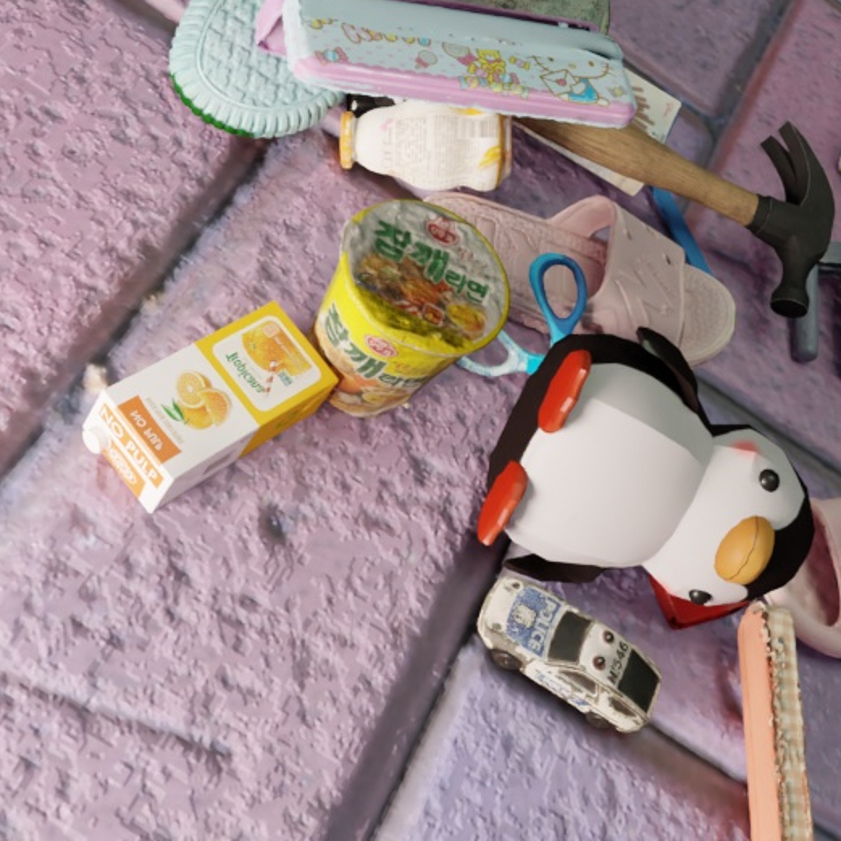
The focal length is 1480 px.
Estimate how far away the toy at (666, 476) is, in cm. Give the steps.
Opposite edges: (504, 423), (814, 532)
True span ≈ 19.0 cm
Apparent span = √((814 - 504)² + (532 - 423)²) = 329 px
Depth = focal length × true span / apparent span = 1480 × 19.0 / 329 = 85.5 cm
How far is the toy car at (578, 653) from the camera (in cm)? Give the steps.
Opposite edges: (484, 601), (651, 706)
True span ≈ 10.9 cm
Apparent span = √((651 - 484)² + (706 - 601)²) = 197 px
Depth = focal length × true span / apparent span = 1480 × 10.9 / 197 = 81.9 cm
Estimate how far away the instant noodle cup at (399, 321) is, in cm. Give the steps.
Opposite edges: (398, 198), (398, 406)
True span ≈ 11.7 cm
Apparent span = 406 - 198 = 208 px
Depth = focal length × true span / apparent span = 1480 × 11.7 / 208 = 83.2 cm
